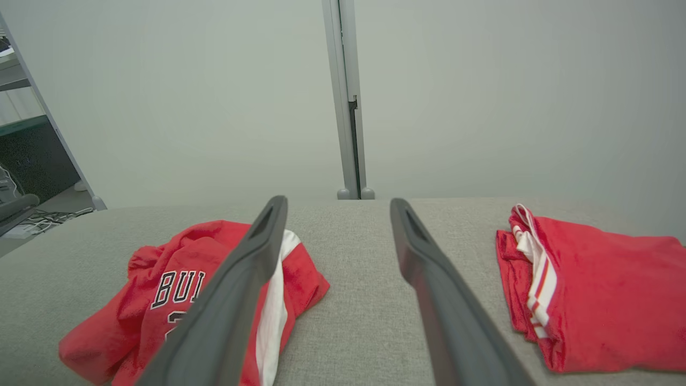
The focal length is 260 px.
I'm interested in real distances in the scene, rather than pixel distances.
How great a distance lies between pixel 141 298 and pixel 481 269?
0.317 metres

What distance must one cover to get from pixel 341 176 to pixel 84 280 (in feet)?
1.862

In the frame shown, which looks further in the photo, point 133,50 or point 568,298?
point 133,50

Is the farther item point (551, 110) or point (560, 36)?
point (551, 110)

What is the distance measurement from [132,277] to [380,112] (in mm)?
590

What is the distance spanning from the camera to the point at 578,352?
182mm

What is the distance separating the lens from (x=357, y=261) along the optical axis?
0.314m

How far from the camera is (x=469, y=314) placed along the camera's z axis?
2.40 inches

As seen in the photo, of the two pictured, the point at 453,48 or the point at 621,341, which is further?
the point at 453,48

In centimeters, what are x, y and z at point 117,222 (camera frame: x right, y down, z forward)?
(-43.6, 6.6, 49.7)

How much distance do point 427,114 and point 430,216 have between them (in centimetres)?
34.5

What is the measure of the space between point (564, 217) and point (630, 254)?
0.118 metres

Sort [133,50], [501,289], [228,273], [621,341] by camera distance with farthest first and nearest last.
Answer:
[133,50], [501,289], [621,341], [228,273]

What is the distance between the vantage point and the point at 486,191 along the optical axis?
2.308ft

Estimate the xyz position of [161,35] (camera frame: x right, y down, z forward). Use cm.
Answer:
(-46.6, -39.5, 66.0)

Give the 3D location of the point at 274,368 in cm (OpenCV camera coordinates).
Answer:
(-5.2, 13.9, 19.9)

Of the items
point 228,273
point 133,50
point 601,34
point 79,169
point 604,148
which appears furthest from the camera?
point 79,169

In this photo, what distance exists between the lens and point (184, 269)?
7.95 inches

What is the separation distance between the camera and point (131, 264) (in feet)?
0.746

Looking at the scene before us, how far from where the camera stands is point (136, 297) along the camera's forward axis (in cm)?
19.3

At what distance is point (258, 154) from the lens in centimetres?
77.2

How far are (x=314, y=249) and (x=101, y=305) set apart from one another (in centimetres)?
25.6

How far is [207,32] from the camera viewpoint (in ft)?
2.097
